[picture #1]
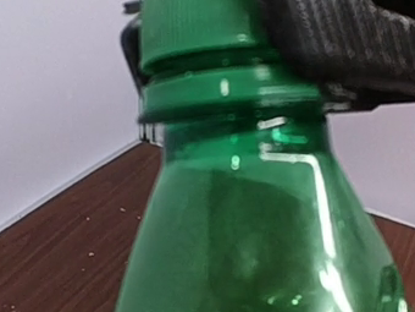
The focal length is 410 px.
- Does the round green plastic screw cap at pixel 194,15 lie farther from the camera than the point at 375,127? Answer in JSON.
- {"estimate": false}
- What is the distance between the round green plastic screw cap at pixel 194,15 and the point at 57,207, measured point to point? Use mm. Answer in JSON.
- {"estimate_mm": 661}
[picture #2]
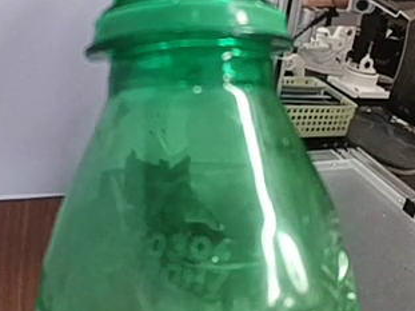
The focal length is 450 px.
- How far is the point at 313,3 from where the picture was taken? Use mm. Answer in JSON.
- {"estimate_mm": 740}
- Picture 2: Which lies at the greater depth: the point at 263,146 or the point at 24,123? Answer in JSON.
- {"estimate": "point at 24,123"}
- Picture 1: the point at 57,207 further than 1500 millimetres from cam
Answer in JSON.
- {"estimate": false}
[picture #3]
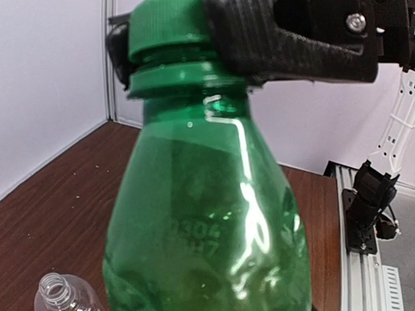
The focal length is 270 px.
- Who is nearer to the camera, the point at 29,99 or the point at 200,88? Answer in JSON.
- {"estimate": "point at 200,88"}
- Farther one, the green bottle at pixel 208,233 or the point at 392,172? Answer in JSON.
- {"estimate": "point at 392,172"}
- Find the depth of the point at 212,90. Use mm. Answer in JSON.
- {"estimate_mm": 53}
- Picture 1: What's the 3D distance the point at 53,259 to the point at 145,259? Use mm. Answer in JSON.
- {"estimate_mm": 543}
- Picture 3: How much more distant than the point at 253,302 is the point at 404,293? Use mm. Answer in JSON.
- {"estimate_mm": 314}
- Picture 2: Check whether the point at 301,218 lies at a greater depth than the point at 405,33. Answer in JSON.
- {"estimate": false}
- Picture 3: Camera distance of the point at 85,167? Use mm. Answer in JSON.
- {"estimate_mm": 616}
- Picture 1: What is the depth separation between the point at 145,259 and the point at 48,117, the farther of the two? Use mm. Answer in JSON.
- {"estimate_mm": 614}
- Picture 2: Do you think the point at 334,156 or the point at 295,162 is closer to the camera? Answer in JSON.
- {"estimate": "point at 295,162"}
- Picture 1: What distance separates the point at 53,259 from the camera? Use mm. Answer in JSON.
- {"estimate_mm": 541}
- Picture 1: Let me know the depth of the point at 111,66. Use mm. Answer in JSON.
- {"estimate_mm": 780}
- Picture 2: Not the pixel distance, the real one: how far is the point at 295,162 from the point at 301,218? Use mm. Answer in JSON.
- {"estimate_mm": 8}
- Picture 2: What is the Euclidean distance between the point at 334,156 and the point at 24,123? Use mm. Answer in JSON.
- {"estimate_mm": 626}
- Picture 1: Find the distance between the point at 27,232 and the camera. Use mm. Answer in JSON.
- {"estimate_mm": 596}
